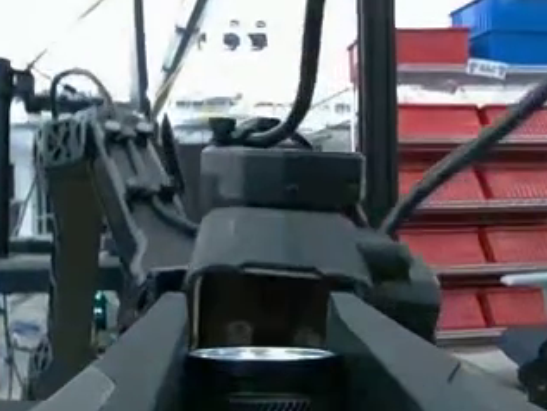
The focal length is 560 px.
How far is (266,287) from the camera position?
150mm

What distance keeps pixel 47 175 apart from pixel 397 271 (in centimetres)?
37.6

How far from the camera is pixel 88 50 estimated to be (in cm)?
365.1

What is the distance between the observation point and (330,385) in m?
0.09

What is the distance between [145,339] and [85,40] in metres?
3.93

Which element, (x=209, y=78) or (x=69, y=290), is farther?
(x=209, y=78)

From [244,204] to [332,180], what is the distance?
0.121 feet

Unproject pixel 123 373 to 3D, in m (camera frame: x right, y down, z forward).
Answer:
(-0.019, 0.022, 0.070)

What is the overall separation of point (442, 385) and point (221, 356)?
3.5cm

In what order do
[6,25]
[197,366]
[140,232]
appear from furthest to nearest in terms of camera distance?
1. [6,25]
2. [140,232]
3. [197,366]

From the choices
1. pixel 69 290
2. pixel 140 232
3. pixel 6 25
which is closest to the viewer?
pixel 140 232

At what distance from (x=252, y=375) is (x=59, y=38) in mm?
3962

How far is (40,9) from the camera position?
11.909 ft

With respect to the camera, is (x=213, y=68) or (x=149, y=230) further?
(x=213, y=68)

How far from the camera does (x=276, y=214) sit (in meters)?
0.18

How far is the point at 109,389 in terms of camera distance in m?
0.07

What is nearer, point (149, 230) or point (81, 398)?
point (81, 398)

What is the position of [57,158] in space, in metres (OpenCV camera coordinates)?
(-0.178, -0.039, 0.444)

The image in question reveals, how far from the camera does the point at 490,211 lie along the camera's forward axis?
3522mm

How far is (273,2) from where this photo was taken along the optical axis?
377.9 cm

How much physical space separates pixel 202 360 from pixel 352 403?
0.084ft

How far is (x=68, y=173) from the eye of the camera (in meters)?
0.45

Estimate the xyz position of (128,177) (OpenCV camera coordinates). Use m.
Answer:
(-0.104, -0.020, 0.392)
